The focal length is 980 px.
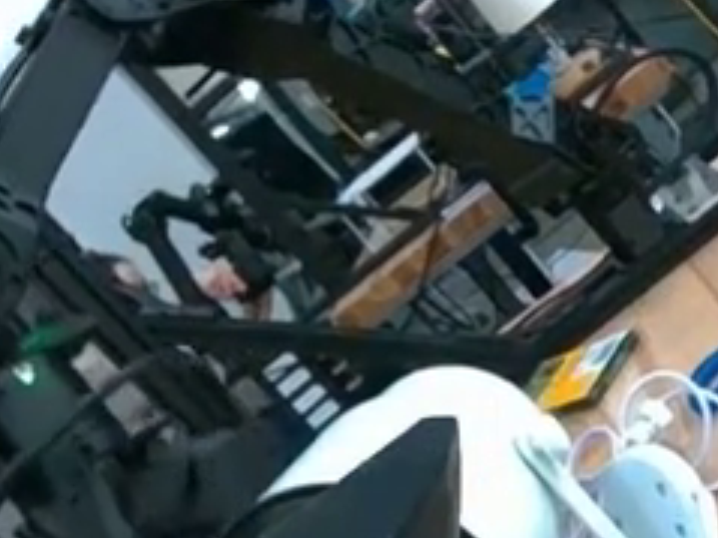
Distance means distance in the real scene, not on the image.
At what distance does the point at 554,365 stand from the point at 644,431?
27.5 cm

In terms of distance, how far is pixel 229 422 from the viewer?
0.826 metres

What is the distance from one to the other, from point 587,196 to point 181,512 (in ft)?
1.348

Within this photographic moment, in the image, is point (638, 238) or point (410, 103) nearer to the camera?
point (410, 103)

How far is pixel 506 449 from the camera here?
1.182ft

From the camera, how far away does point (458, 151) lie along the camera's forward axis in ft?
2.313

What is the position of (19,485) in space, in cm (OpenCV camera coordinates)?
(-14.2, 9.3, 45.0)

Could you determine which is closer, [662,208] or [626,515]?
[626,515]

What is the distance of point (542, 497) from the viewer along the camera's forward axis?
35.4cm

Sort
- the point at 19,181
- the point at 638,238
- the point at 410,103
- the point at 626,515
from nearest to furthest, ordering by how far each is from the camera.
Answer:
the point at 626,515, the point at 19,181, the point at 410,103, the point at 638,238

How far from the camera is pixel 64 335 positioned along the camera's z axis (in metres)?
0.491

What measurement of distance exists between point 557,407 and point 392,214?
1.438 m

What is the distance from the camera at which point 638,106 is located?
73.1cm

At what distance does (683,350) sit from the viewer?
0.607 m

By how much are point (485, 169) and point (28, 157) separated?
1.065 feet

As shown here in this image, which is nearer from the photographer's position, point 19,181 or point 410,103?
point 19,181

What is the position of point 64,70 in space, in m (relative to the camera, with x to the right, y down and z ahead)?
(-0.143, -0.099, 0.533)

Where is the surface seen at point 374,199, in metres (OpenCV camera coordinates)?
(0.044, -0.155, 2.252)

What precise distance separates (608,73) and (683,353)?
243 millimetres

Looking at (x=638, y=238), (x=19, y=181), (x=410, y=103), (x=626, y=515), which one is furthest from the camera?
(x=638, y=238)

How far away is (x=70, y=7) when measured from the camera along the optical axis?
55.0 centimetres

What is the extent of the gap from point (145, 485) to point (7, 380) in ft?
0.247

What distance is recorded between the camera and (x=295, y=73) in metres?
0.646
